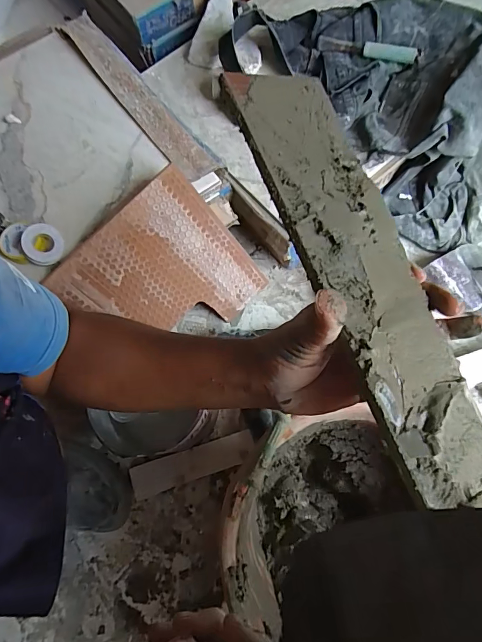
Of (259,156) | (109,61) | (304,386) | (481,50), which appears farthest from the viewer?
(109,61)

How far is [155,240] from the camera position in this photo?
0.565 meters

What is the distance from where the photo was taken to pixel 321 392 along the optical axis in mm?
280

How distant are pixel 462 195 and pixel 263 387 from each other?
0.633m

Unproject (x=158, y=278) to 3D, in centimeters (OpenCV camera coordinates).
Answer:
(-12.0, -6.2, 58.8)

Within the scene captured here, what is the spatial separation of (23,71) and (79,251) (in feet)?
1.215

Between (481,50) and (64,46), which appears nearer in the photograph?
(481,50)

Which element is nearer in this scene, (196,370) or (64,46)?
(196,370)

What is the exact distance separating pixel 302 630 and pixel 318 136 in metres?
0.285

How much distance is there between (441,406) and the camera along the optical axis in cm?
24.7

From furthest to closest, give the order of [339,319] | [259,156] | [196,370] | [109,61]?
[109,61] → [196,370] → [259,156] → [339,319]

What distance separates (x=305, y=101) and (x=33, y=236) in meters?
0.416

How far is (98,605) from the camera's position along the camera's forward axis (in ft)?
1.826

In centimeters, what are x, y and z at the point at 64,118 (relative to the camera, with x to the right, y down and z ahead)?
(-27.4, -31.5, 62.1)

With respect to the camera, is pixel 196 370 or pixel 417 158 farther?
pixel 417 158

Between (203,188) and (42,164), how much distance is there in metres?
0.245

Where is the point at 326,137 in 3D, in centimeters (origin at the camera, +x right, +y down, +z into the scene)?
(5.9, -12.7, 27.7)

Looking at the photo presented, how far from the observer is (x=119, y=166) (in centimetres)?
59.6

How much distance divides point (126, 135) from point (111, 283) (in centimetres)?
23.0

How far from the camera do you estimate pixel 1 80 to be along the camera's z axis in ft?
2.108

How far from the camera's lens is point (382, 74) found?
620 mm

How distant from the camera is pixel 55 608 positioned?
0.553 meters

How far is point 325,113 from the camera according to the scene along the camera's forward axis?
0.285m
